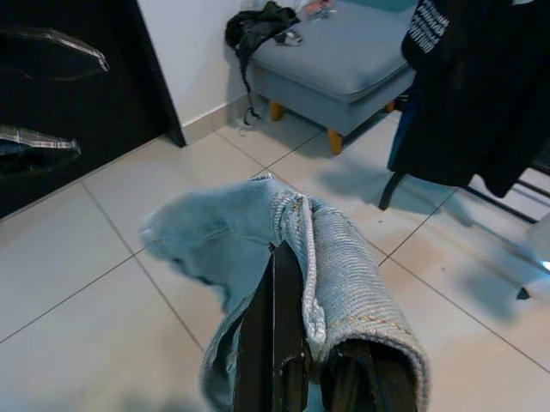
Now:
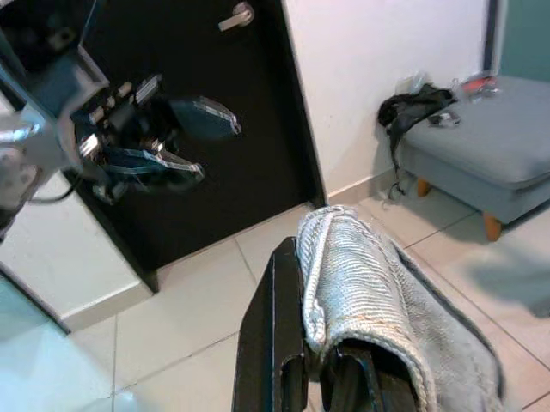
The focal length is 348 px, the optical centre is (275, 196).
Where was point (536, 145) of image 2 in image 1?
[364, 60]
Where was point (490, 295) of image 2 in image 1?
[337, 200]
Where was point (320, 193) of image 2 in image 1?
[176, 125]
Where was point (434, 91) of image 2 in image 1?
[278, 9]
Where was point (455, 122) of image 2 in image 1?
[299, 40]
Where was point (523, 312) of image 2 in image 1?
[363, 208]
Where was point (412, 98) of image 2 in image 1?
[257, 15]
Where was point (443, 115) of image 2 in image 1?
[287, 34]
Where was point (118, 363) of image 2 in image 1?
out of view
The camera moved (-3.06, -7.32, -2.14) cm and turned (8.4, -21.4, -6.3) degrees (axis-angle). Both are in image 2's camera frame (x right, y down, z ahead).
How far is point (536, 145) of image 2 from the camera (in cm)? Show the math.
Match in image 1: (364, 60)
Lens distortion: small
With the camera's turn undone = (364, 60) rotated by (-8.4, 21.4, 6.3) degrees = (531, 116)
Disparity in y = 116 - 145 = -29 px
Pixels from centre = 116 - 196 = -80 px
Depth = (focal length * move down - pixels from centre * move ahead) / disparity = (348 * (-7.32) - (-80) * (-2.14)) / (-29) = (-2547.36 - 171.2) / (-29) = -2718.56 / (-29) = 93.7 cm
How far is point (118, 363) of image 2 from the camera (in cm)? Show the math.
Match in image 1: out of view, so can't triangulate
Depth: about 112.2 cm
